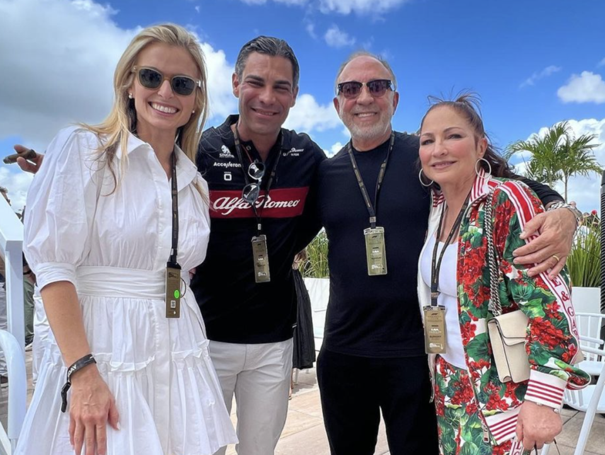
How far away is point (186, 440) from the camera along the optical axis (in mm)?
1399

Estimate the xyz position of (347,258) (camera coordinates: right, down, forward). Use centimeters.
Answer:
(20, 14, 214)

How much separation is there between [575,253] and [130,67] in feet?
16.4

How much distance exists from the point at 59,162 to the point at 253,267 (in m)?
1.02

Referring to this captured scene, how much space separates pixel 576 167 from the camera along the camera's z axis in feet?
48.8

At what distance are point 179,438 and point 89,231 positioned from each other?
659 mm

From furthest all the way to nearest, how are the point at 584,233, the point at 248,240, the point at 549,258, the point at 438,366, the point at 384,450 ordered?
1. the point at 584,233
2. the point at 384,450
3. the point at 248,240
4. the point at 438,366
5. the point at 549,258

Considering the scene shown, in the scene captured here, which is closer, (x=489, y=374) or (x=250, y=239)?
(x=489, y=374)

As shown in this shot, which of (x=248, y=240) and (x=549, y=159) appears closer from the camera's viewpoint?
(x=248, y=240)

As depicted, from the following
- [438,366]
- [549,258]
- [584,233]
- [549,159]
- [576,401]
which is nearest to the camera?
[549,258]

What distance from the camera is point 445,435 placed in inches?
68.4

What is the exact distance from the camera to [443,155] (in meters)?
1.78

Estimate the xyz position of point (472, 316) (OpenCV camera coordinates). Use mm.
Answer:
(582, 302, 1624)

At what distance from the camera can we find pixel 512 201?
1.56 m

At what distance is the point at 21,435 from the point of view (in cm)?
129

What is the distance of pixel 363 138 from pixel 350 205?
0.34 metres

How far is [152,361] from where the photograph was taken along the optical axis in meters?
1.39

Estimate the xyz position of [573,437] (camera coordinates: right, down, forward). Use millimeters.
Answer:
(2054, 1590, 3607)

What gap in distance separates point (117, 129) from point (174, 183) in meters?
0.24

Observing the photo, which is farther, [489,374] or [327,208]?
[327,208]

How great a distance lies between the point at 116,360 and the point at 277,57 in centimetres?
154

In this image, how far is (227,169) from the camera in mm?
2219

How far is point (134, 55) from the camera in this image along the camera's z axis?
5.13 feet
